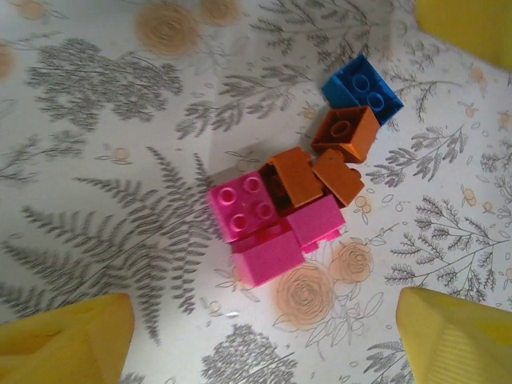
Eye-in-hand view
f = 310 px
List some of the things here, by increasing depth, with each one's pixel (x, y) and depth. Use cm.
- pink toy brick: [260, 258], 16.1 cm
- orange toy brick: [289, 174], 17.5 cm
- pink toy brick: [322, 219], 17.5 cm
- pink toy brick: [241, 206], 17.5 cm
- orange toy brick: [344, 182], 18.3 cm
- orange toy brick: [353, 132], 19.7 cm
- blue toy brick: [358, 83], 21.9 cm

